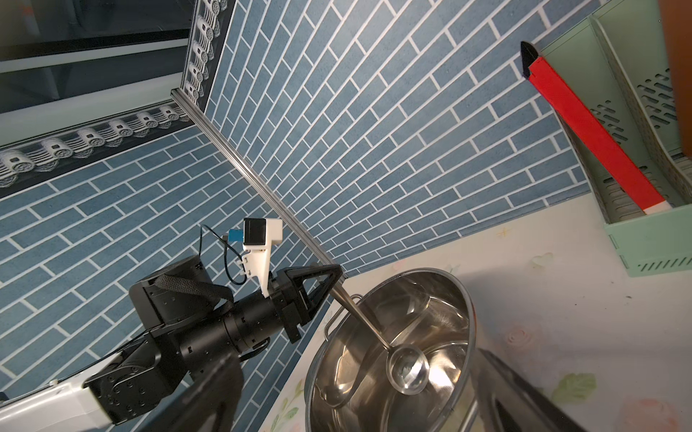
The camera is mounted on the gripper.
gripper translation to the steel pot at <349, 369>: 0.00 metres to the left, 0.31 metres down and 0.21 metres forward
